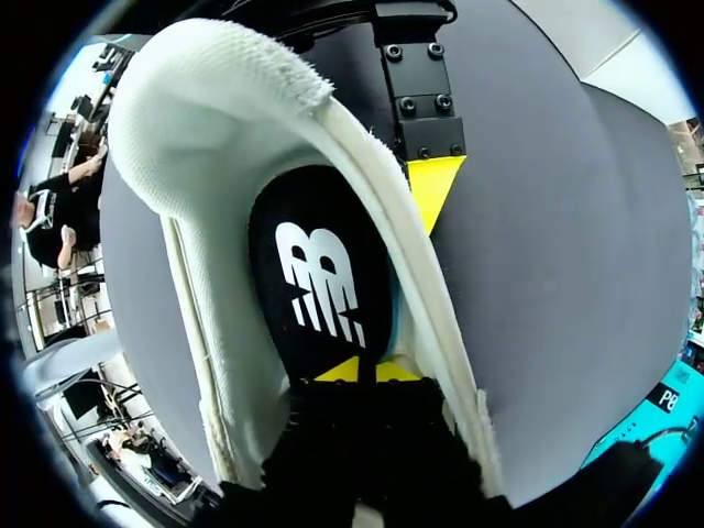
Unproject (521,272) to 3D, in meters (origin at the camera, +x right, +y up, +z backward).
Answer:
(0.091, -0.001, -0.116)

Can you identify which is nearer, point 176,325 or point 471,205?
point 471,205

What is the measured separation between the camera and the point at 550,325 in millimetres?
116

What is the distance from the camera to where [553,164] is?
4.05 inches

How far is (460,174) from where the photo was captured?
0.115 meters

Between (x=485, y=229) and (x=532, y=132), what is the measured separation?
0.081m

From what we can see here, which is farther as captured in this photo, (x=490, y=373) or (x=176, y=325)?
(x=176, y=325)

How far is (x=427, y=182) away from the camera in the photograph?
0.071 metres

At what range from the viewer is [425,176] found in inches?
2.74

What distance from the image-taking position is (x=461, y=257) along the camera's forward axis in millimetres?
120

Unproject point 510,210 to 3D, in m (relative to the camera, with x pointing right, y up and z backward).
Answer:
(0.082, 0.035, -0.113)

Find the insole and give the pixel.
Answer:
[319, 275]

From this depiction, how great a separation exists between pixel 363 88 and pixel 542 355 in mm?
215

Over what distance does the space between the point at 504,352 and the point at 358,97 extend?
0.612 feet

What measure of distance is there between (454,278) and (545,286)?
6.4cm

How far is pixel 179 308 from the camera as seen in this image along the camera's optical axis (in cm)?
15.7

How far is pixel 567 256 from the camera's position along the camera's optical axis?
10.9cm
